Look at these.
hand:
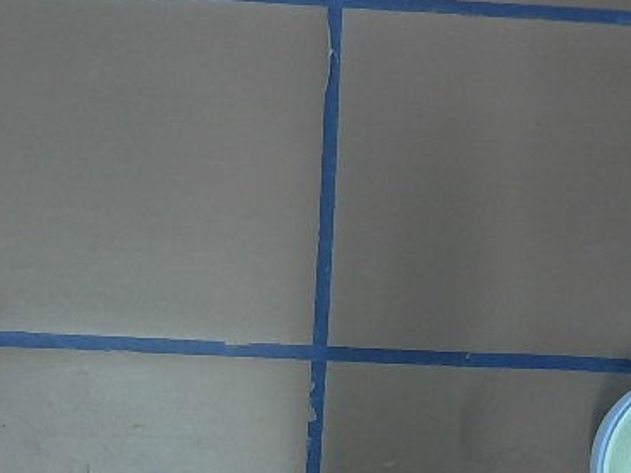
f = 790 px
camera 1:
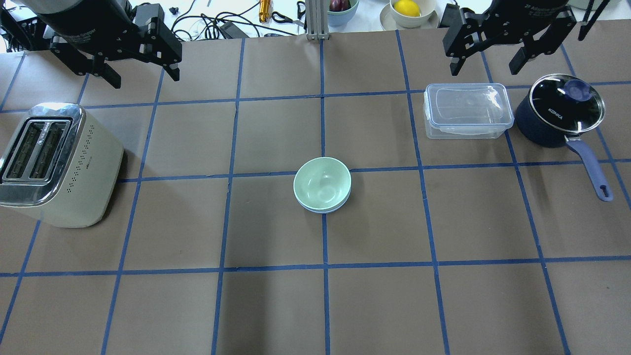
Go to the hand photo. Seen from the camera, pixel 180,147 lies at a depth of 53 cm.
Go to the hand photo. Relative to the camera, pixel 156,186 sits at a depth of 53 cm.
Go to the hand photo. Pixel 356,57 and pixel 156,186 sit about 16 cm from each other.
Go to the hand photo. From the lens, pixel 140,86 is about 53 cm away.
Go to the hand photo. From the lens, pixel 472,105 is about 55 cm away.
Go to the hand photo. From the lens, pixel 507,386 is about 54 cm away.
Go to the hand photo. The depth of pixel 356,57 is 54 cm.
